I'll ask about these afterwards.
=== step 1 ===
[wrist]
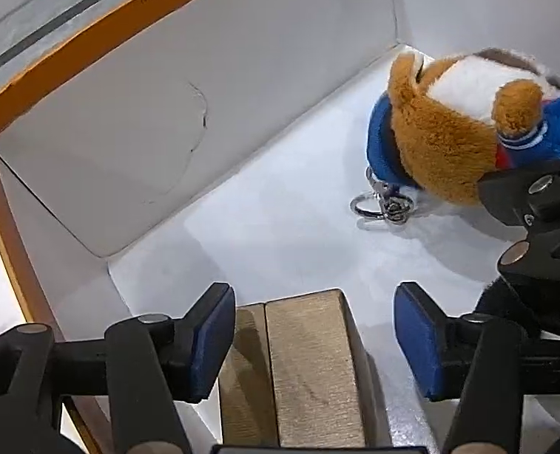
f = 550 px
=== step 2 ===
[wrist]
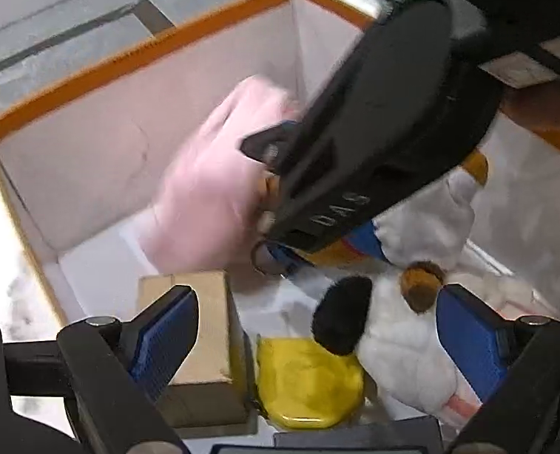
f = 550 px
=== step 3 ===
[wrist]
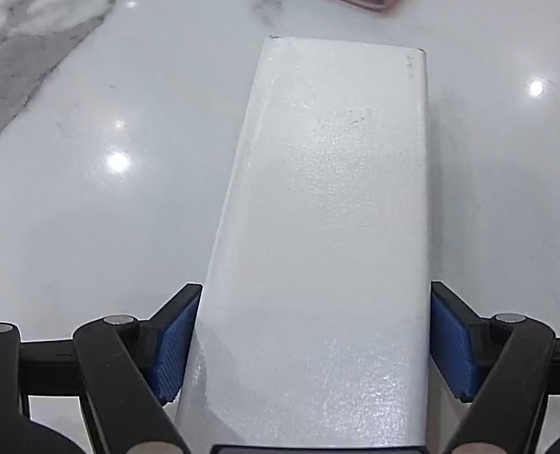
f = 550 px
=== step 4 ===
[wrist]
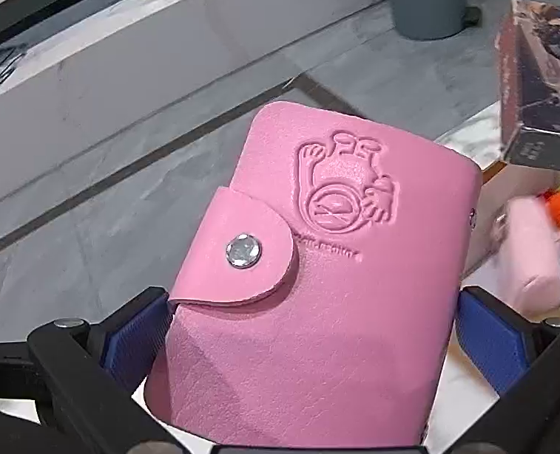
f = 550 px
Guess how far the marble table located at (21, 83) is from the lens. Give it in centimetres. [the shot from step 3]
22.1 centimeters
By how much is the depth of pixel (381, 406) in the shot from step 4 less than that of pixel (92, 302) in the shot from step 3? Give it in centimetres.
4.4 centimeters
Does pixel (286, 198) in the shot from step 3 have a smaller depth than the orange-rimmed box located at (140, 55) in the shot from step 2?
yes
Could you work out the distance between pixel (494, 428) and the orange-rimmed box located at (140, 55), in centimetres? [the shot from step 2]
26.6 centimeters
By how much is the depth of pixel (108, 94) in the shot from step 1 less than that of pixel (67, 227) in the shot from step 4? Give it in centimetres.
111.4 centimeters
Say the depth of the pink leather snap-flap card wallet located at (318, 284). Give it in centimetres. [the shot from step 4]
13.6 centimeters
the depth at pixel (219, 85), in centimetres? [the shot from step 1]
22.9 centimeters
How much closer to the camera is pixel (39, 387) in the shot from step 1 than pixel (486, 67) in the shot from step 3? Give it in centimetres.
12.9 centimeters
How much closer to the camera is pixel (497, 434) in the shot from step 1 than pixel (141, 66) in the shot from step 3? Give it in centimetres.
15.4 centimeters
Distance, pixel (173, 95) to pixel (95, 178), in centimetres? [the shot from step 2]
6.5 centimeters
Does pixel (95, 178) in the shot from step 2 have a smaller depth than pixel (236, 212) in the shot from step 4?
no
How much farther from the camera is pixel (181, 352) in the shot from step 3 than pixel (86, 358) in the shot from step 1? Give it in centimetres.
2.6 centimeters
